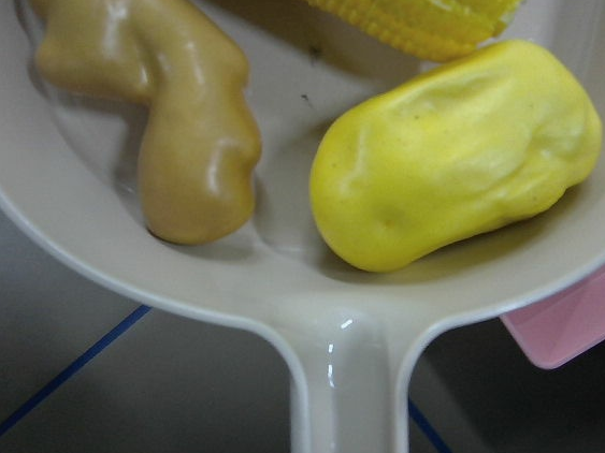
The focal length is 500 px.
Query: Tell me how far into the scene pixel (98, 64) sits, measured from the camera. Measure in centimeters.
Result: Approximately 16 cm.
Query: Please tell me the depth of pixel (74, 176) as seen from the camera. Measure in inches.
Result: Approximately 6 in.
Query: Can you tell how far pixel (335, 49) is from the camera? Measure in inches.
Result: Approximately 7 in.
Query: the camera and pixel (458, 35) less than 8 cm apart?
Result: No.
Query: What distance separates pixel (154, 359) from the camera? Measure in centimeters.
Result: Approximately 51 cm.
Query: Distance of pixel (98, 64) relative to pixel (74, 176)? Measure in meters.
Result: Approximately 0.04 m.
